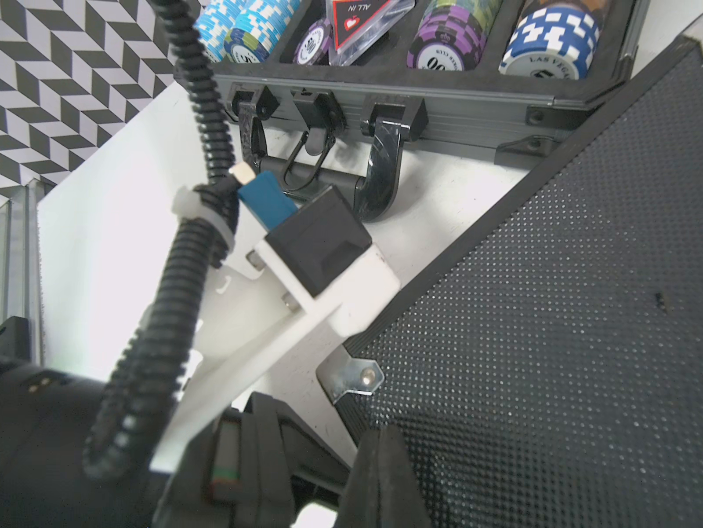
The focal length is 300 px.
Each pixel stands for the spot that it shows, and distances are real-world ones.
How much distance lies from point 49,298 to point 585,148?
48.0 centimetres

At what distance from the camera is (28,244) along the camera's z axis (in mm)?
378

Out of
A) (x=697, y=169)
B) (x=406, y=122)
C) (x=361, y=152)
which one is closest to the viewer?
(x=697, y=169)

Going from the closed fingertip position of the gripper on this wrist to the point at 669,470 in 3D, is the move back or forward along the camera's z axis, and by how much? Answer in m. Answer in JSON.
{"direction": "back", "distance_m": 0.019}

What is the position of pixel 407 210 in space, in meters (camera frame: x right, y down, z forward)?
(0.042, -0.036, 0.218)

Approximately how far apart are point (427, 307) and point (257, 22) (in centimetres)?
28.3

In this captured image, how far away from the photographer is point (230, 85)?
0.873 ft

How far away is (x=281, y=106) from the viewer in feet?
0.839

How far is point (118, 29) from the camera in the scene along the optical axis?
1.439 feet

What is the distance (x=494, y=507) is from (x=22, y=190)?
2.185 ft

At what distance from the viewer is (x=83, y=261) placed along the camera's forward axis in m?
0.333

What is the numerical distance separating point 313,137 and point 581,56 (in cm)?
16.9

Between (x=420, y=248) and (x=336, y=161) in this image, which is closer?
(x=420, y=248)

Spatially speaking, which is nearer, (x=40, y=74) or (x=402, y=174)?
(x=402, y=174)

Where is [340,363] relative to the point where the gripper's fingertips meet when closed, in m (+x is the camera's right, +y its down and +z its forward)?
(-0.006, -0.018, 0.018)

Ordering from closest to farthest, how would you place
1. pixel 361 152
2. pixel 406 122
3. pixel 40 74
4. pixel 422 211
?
pixel 406 122
pixel 422 211
pixel 361 152
pixel 40 74

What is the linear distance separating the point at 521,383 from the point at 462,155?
0.512 feet

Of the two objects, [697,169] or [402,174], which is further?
[402,174]

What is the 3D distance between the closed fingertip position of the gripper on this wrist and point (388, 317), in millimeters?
41

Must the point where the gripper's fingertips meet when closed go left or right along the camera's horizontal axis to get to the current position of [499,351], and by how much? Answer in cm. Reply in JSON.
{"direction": "right", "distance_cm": 4.8}

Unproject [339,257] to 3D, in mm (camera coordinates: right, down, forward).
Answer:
(-4, -2, 106)

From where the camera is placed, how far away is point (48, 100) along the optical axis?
437 mm

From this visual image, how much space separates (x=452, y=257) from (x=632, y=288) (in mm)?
57

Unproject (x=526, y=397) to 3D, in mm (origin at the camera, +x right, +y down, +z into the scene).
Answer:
(55, 39, 91)

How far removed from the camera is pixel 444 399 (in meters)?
0.097

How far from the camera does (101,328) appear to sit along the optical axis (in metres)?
0.284

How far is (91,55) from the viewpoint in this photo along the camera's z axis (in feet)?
1.441
